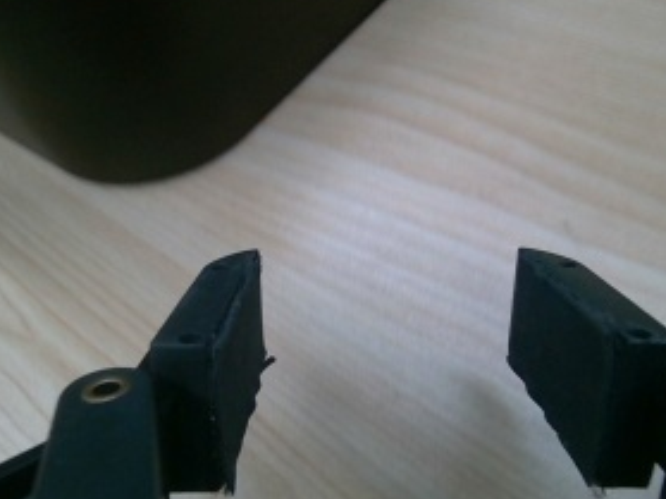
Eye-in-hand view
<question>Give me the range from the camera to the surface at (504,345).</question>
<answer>4.8 in</answer>
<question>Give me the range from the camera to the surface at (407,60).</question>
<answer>7.1 in</answer>
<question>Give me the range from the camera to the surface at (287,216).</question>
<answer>5.8 in</answer>
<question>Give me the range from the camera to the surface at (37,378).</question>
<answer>5.1 in</answer>
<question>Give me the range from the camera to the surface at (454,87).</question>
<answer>6.7 in</answer>
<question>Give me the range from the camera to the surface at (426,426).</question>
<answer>4.5 in</answer>
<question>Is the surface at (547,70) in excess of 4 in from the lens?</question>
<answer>Yep</answer>
